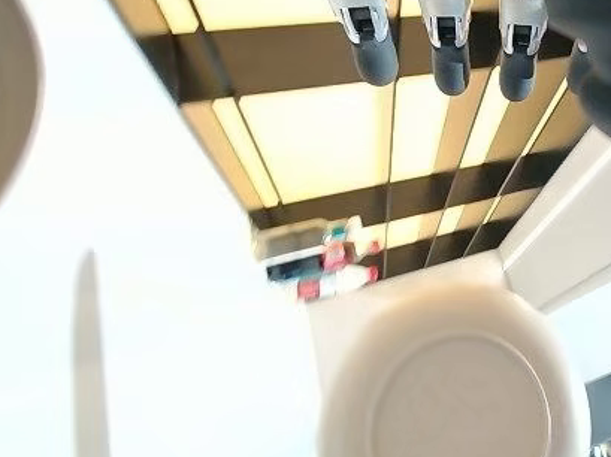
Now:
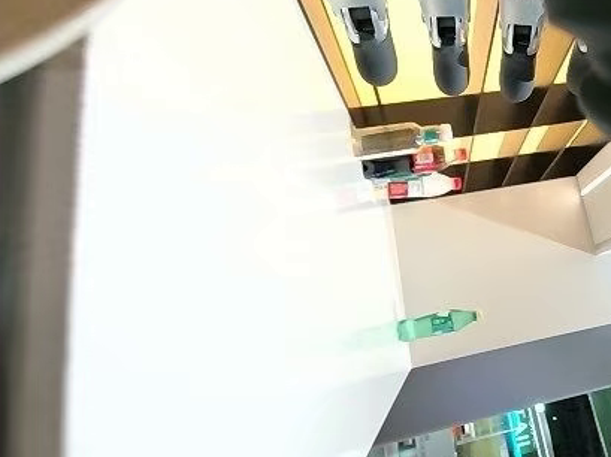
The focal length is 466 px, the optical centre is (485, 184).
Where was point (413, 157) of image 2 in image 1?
[322, 256]
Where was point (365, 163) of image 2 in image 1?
[269, 268]
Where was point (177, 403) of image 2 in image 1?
out of view
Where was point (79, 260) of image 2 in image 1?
out of view
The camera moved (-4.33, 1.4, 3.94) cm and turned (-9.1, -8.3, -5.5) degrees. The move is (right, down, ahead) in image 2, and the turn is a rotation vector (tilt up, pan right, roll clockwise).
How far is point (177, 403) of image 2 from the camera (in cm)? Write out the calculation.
In image 1: out of view, so can't triangulate
Depth ~ 19.2 cm
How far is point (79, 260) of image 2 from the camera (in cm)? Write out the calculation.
In image 1: out of view, so can't triangulate
Depth ~ 15.2 cm
